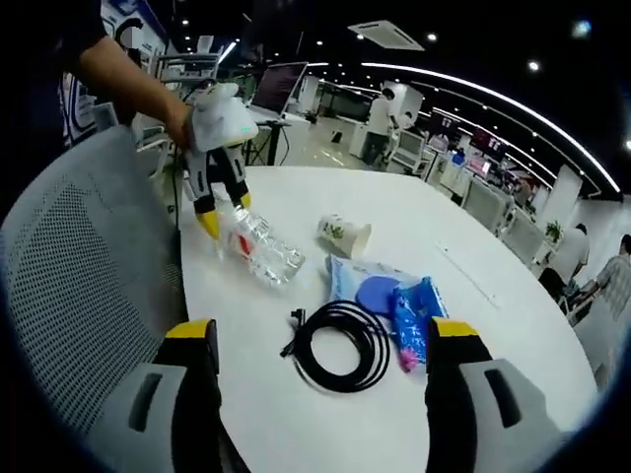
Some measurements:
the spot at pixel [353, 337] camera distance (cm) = 25.1
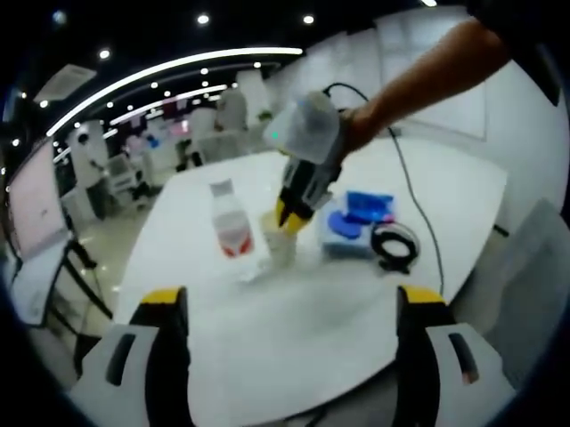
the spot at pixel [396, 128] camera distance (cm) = 222.1
